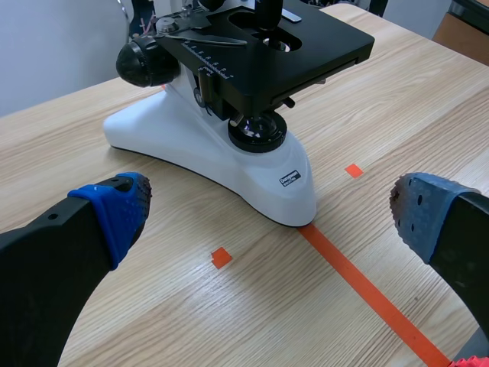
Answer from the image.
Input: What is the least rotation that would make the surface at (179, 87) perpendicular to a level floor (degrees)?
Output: 0
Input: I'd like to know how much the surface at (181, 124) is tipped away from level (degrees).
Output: 28
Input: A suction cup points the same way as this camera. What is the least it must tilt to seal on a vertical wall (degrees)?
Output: 51
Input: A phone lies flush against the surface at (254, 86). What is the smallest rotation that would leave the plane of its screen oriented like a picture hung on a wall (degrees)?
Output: 88
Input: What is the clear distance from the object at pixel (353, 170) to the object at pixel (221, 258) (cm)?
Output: 19.7
